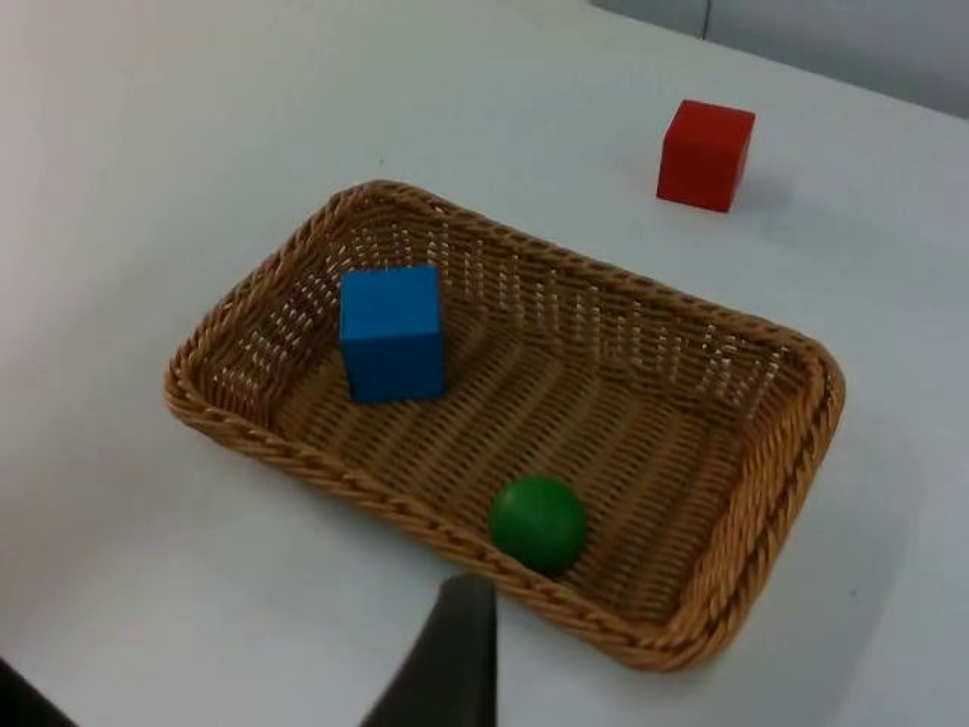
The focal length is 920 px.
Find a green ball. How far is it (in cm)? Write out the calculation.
Position in the image: (538, 520)
Endpoints: (498, 493), (583, 550)
Size in pixels = √((583 − 498)² + (550 − 493)²) = 102 px
Physical size ≈ 4.6 cm
Distance from the camera = focal length × physical size / size in pixels = 920 × 4.6 / 102 = 41.5 cm
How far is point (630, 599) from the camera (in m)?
0.42
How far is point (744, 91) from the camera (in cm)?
71.5
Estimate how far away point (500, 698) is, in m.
0.40
